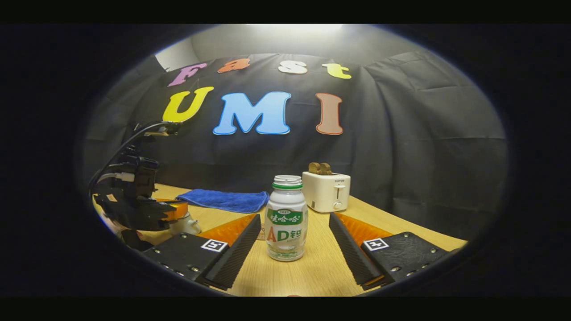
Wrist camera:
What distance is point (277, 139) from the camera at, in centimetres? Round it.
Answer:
It's 59cm away.
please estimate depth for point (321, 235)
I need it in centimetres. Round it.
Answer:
Its depth is about 26cm.
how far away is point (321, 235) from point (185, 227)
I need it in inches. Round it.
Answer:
Roughly 11in.
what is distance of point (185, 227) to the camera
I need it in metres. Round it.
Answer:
0.17m, roughly.
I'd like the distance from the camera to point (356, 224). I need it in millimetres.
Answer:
Somewhere near 105mm.
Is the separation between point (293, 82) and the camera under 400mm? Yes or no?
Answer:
no
